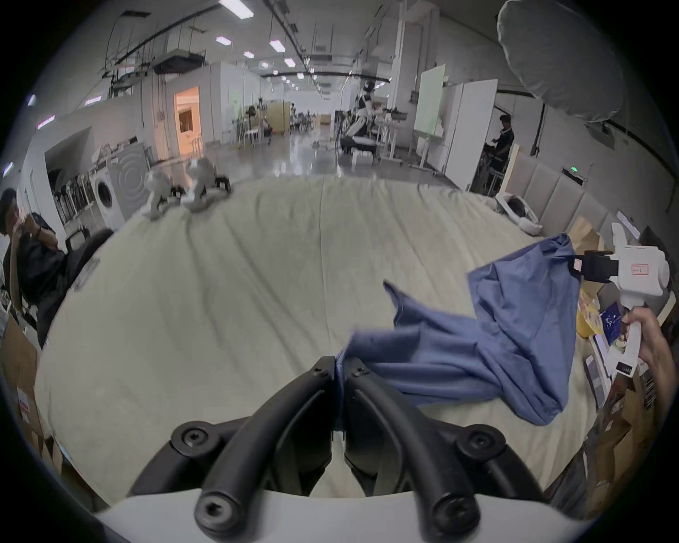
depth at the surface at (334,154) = 3.62 meters
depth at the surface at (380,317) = 0.31 meters
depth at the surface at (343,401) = 0.09 meters
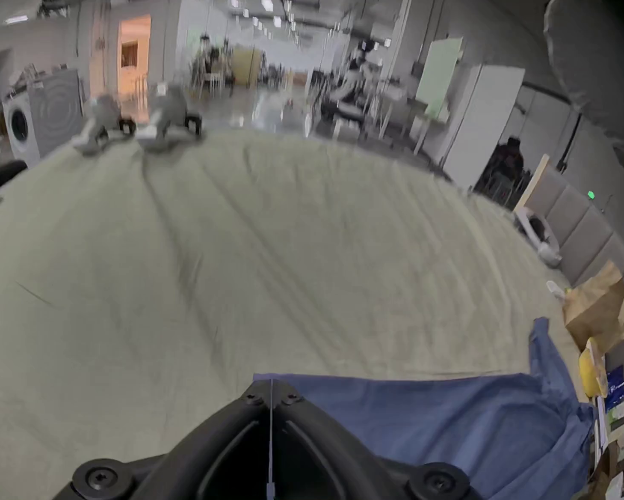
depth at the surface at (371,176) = 0.62 meters
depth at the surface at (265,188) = 0.43 meters
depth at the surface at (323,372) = 0.20 meters
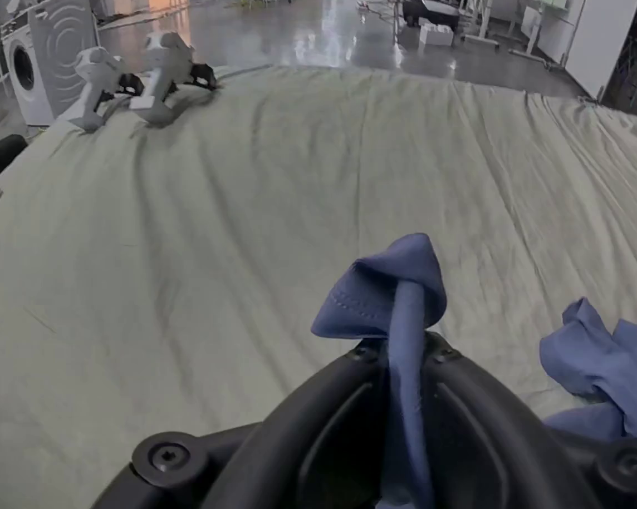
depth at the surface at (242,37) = 2.97 meters
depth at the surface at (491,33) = 3.06 meters
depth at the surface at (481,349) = 0.28 meters
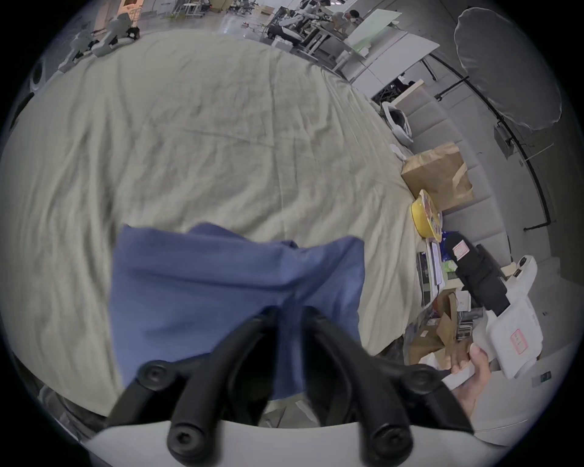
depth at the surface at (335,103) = 0.45 meters
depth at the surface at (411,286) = 0.36 meters
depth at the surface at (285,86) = 0.34 meters
